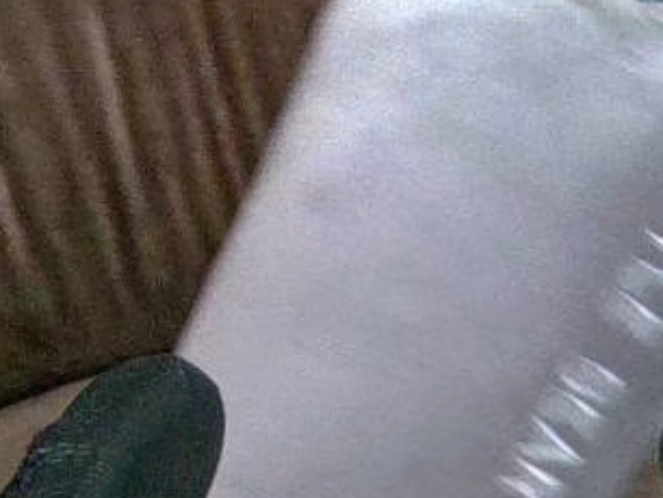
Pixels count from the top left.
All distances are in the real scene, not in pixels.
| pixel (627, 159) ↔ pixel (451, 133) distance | 7.6 centimeters |
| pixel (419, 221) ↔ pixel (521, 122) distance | 6.0 centimeters |
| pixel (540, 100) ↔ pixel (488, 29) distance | 4.9 centimeters |
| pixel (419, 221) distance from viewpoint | 38.8 centimeters |
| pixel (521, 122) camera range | 38.2 centimeters |
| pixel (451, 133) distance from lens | 39.3 centimeters |
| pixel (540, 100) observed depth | 38.2 centimeters |
